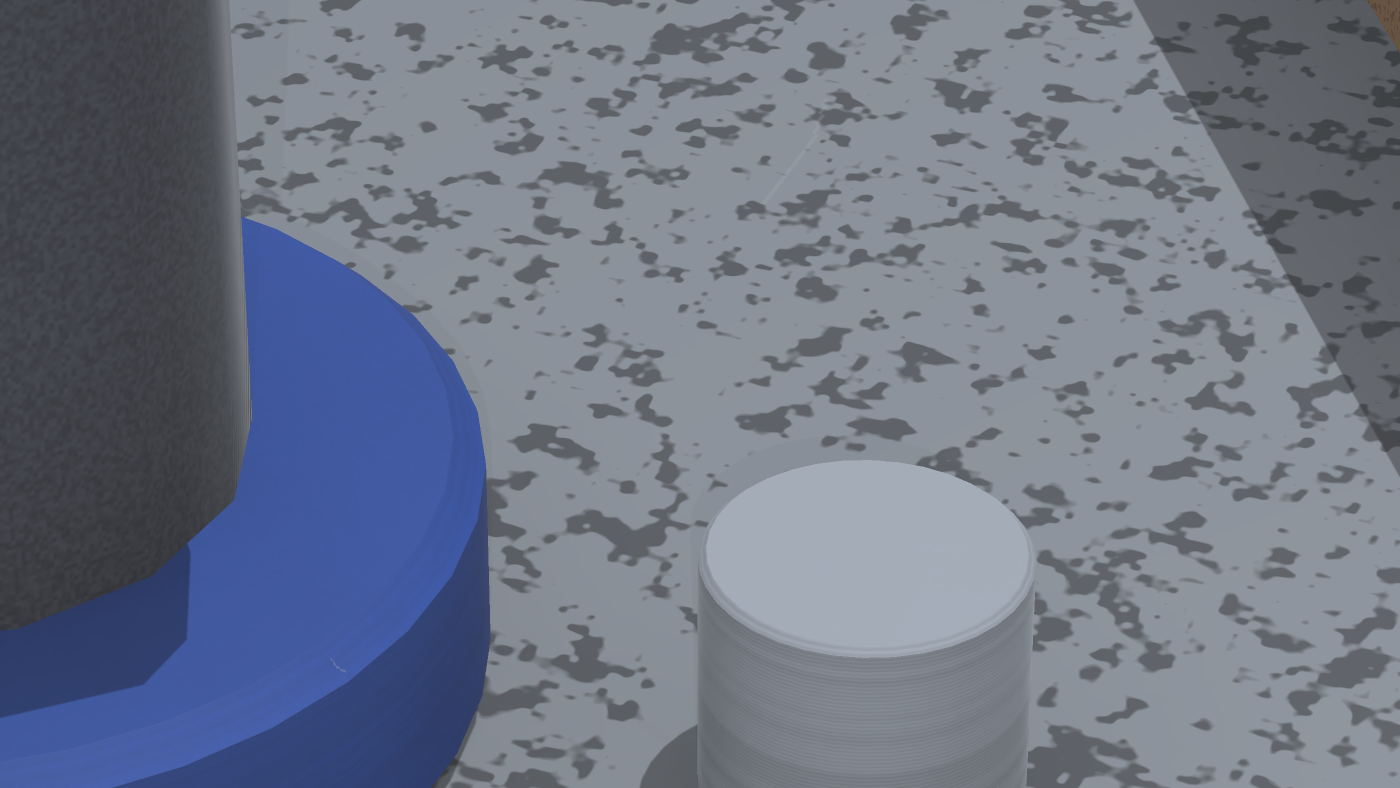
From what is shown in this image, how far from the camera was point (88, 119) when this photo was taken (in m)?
0.593

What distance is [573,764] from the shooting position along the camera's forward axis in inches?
25.89

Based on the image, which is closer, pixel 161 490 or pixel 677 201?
pixel 161 490

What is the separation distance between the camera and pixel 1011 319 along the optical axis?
2.440ft

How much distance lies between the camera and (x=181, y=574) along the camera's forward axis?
2.071 ft

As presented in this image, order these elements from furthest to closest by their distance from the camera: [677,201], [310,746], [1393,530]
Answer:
[677,201] → [1393,530] → [310,746]

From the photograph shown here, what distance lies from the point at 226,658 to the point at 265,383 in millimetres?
59

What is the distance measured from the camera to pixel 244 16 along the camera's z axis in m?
0.816

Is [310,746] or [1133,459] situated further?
[1133,459]

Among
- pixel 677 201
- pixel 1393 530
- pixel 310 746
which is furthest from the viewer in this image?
pixel 677 201

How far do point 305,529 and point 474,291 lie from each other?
116mm

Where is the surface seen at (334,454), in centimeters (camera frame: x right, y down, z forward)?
(-4.5, 0.8, 65.3)

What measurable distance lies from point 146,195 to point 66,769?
0.219ft

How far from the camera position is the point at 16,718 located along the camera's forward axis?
0.607 metres

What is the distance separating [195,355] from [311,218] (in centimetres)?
14.2

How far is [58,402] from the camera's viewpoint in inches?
24.00

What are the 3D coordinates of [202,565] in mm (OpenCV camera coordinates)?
(-60, 21, 633)

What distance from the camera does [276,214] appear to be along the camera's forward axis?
30.20 inches

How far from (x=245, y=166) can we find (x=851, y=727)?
0.627ft

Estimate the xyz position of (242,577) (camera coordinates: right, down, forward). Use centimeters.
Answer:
(-5.5, 2.2, 63.1)

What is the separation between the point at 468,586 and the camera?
647 mm

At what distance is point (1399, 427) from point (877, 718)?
0.419ft
